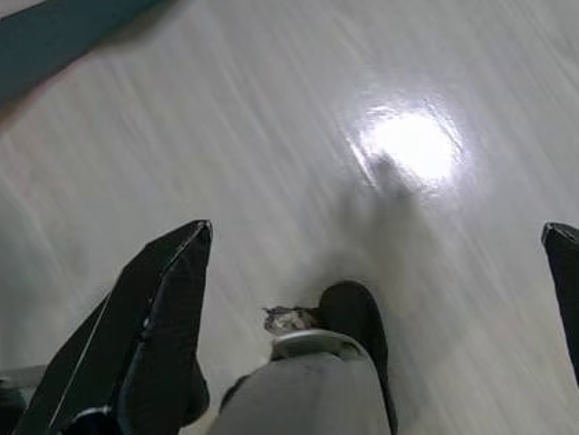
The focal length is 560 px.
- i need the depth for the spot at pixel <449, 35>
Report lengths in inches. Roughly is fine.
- Its depth is about 23 inches.
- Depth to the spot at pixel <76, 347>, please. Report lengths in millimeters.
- The spot at pixel <76, 347> sits about 79 millimeters away.
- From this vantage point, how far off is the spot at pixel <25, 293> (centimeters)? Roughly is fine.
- Looks like 70 centimeters.
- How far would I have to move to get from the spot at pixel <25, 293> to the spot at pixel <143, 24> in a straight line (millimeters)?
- That's roughly 350 millimeters.
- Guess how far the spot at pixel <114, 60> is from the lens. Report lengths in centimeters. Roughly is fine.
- Roughly 66 centimeters from the viewpoint.
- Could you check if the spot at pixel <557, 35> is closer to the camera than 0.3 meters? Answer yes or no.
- No
